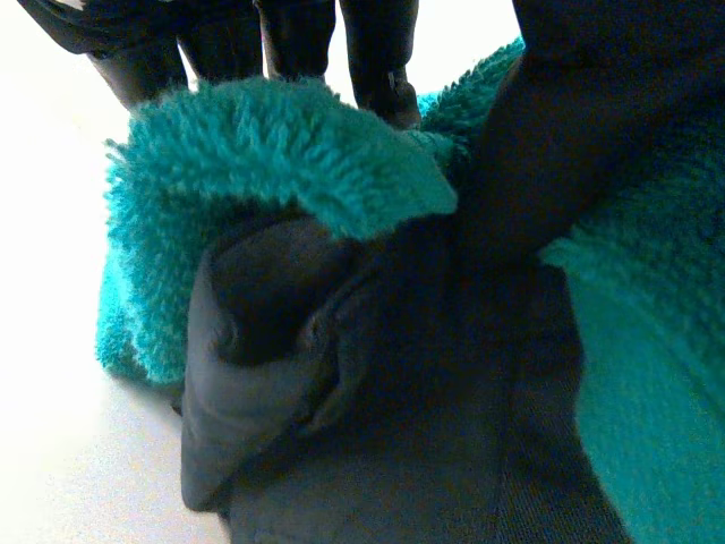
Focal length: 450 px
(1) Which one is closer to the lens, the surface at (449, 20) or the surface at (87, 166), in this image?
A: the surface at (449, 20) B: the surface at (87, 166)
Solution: B
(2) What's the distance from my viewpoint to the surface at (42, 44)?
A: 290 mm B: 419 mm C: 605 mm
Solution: B
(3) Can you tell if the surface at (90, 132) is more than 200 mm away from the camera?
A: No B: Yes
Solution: B
